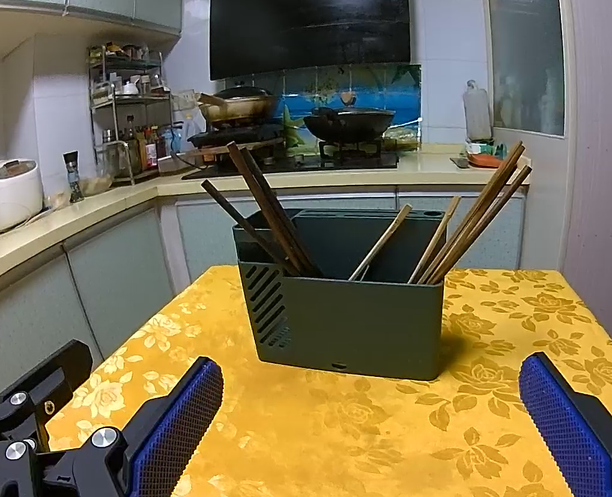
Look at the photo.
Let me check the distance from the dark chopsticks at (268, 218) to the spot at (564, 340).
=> 37.8 centimetres or so.
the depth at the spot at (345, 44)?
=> The camera is 129.2 centimetres from the spot at (345, 44).
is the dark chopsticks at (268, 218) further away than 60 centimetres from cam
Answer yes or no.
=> No.
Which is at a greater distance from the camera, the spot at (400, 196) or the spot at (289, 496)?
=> That's the spot at (400, 196).
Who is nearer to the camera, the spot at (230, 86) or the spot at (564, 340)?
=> It looks like the spot at (564, 340) is nearer.
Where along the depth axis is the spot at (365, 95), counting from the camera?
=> The depth is 146.2 centimetres.
